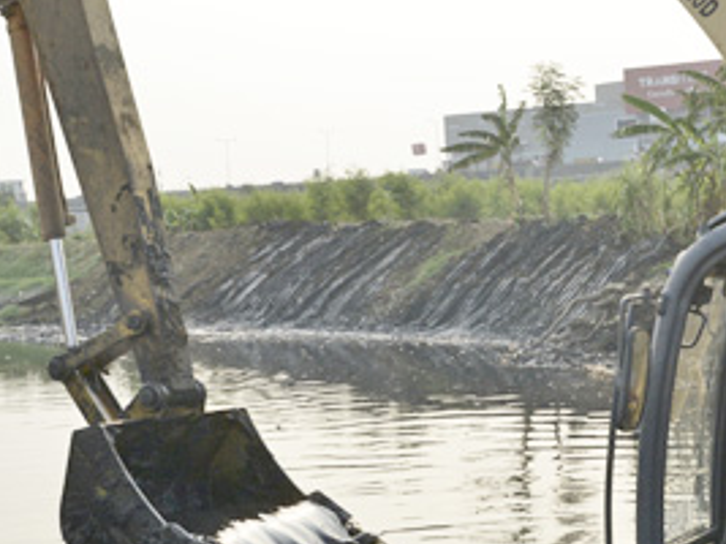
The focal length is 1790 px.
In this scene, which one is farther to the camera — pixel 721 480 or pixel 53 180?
pixel 53 180

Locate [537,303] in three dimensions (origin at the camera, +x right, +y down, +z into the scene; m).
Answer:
(3.72, 0.67, 38.14)

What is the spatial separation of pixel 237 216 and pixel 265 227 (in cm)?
374

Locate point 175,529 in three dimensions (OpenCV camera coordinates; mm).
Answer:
(-656, 900, 6270)

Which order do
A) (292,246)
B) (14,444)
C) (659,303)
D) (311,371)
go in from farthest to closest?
(292,246), (311,371), (14,444), (659,303)

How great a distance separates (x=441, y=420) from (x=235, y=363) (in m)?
13.1

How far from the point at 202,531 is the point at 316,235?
4560 cm

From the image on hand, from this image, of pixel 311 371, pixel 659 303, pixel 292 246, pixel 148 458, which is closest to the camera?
pixel 659 303

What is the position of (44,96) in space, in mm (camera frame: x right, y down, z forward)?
(-1244, -685, 7079)

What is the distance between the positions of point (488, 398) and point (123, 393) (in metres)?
6.37

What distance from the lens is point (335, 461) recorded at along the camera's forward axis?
17.9m

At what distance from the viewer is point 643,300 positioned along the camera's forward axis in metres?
4.71

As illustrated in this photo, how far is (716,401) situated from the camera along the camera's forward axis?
202 inches

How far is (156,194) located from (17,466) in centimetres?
1256

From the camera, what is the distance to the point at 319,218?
180ft

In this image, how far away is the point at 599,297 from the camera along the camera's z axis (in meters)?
33.4

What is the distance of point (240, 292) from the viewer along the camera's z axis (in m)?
49.5

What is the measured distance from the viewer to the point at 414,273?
4506 cm

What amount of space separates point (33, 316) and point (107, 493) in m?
46.0

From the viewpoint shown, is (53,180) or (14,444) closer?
(53,180)

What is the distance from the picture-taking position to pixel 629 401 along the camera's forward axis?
4413 mm

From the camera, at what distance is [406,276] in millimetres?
45129

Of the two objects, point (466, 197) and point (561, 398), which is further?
point (466, 197)
